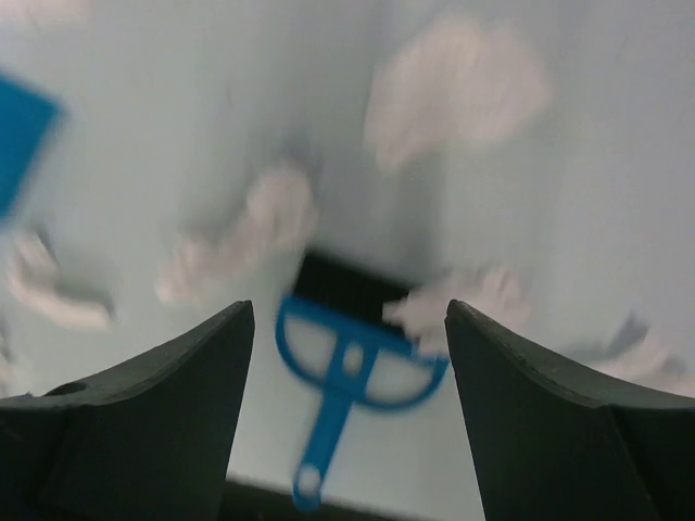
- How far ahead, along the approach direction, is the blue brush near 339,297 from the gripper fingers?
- 7 centimeters
